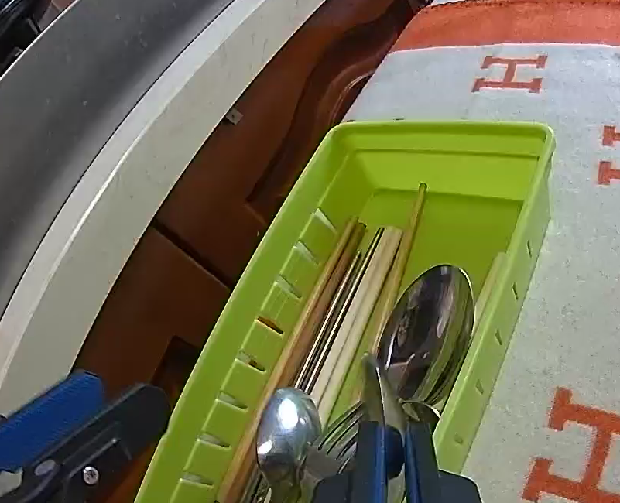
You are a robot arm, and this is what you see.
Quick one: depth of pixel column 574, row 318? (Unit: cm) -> Around 16.7 cm.
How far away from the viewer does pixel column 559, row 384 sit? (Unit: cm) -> Around 15.6 cm.
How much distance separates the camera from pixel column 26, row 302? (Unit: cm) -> Around 23.0 cm.
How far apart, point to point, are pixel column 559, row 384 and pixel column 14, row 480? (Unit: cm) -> Around 18.6 cm.
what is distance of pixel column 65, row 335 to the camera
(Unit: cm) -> Around 23.3 cm.
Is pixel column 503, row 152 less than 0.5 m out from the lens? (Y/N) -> Y.
